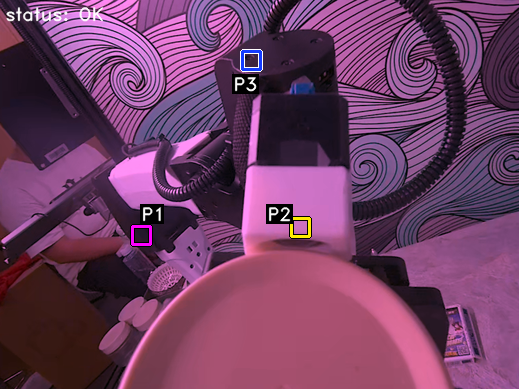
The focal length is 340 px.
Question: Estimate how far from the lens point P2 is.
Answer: 9.5cm.

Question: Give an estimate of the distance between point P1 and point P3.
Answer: 34.3cm.

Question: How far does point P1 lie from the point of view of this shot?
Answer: 47.5cm.

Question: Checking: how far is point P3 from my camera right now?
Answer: 19.1cm.

